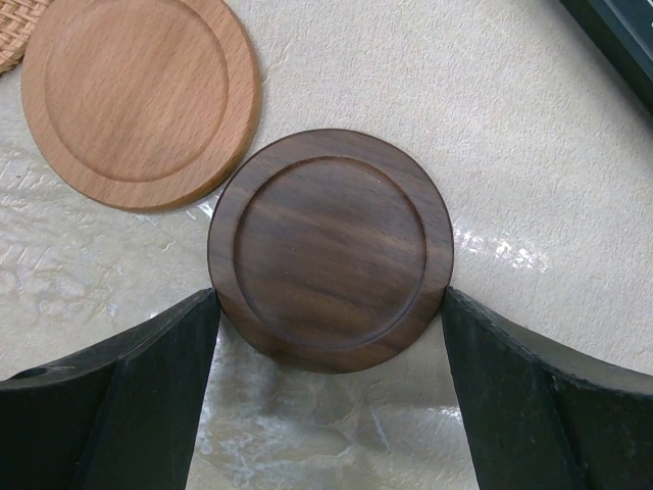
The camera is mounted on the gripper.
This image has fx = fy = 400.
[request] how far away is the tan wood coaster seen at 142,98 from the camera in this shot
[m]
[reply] Around 0.148 m.
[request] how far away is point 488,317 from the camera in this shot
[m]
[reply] Around 0.111 m.
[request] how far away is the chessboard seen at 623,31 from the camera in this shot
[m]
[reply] Around 0.126 m.
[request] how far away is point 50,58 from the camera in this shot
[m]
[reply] Around 0.148 m.
